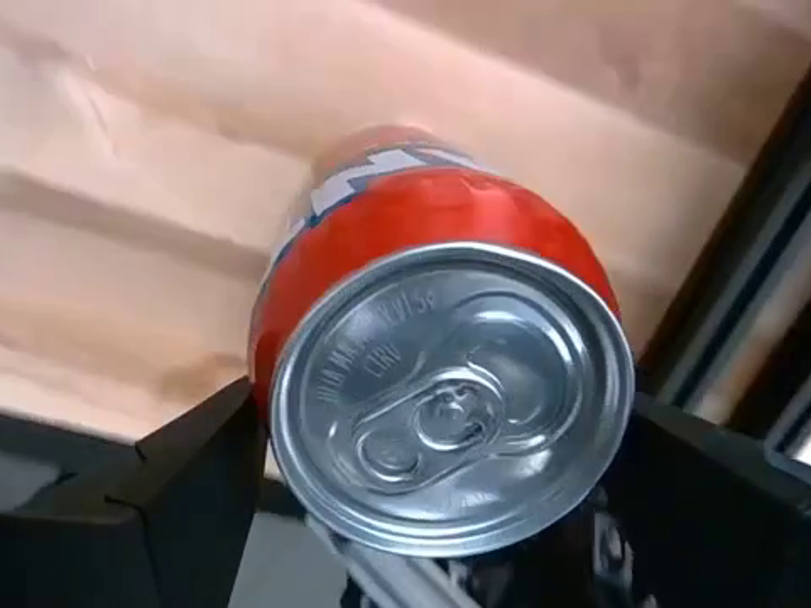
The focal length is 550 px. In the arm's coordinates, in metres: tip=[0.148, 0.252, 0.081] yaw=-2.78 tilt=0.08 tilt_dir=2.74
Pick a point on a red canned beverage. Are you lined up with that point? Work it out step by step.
Red canned beverage: at (448, 380)
Spot straight below the gripper: (441, 396)
Gap right in the picture ≈ -0.002 m
Gap up in the picture ≈ 0.017 m
Picture right, in the arm's axes = (cos(yaw), sin(yaw)) = (cos(-2.78), sin(-2.78)) = (-0.935, -0.354)
Picture up, in the arm's axes = (-sin(yaw), cos(yaw)) = (0.354, -0.935)
Move = gap right * picture right + gap up * picture up = -0.002 * (-0.935, -0.354) + 0.017 * (0.354, -0.935) = (0.008, -0.015) m
Goal = tip + move = (0.148, 0.252) + (0.008, -0.015) = (0.156, 0.237) m
Length of the move = sqrt(0.008^2 + (-0.015)^2) = 0.017 m
Lined up (within 0.02 m)? 0.017 < 0.02, so yes
